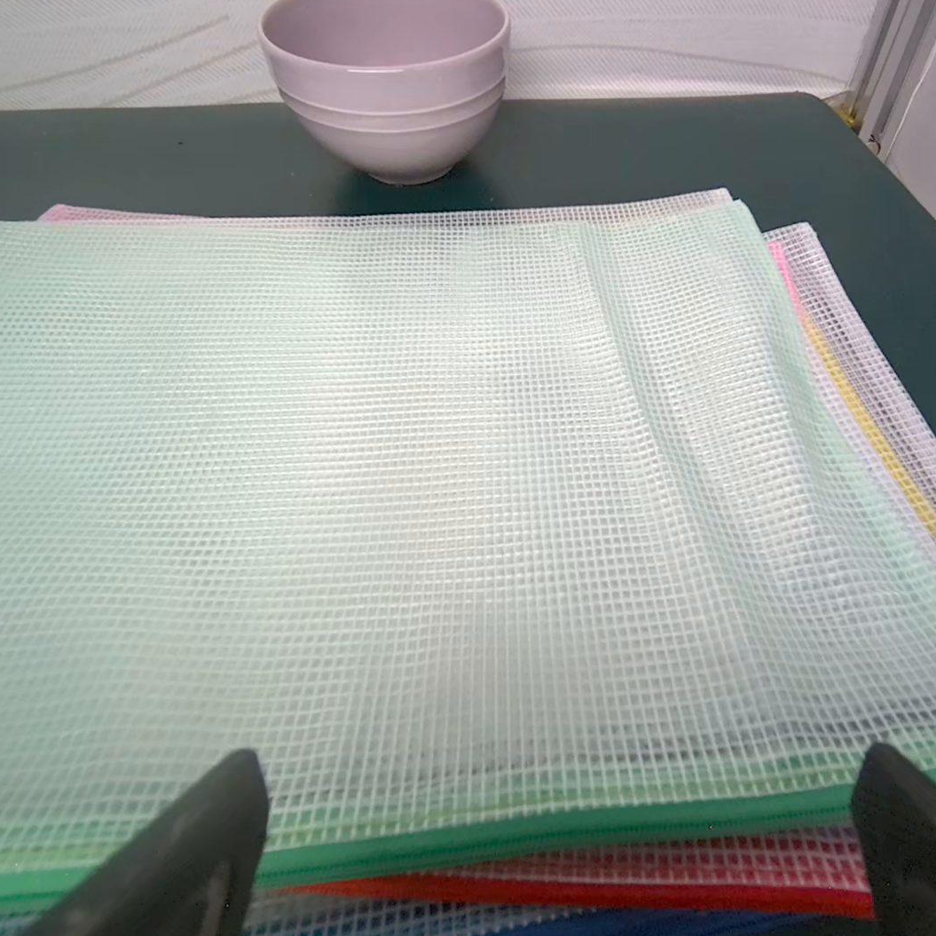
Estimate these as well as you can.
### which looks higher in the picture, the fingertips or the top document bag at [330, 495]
The top document bag at [330, 495]

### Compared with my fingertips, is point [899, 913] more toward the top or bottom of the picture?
Bottom

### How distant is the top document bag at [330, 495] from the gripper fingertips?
About 131 mm

